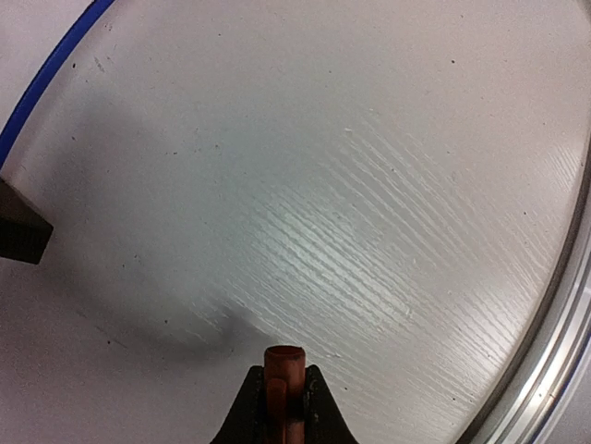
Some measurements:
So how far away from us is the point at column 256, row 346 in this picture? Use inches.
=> 4.2in
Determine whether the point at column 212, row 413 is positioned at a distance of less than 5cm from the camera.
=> No
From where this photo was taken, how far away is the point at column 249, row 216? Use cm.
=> 10.7cm
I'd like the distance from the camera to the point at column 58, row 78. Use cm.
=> 9.0cm
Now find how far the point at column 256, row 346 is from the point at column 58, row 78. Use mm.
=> 126mm
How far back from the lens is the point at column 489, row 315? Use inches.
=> 5.3in
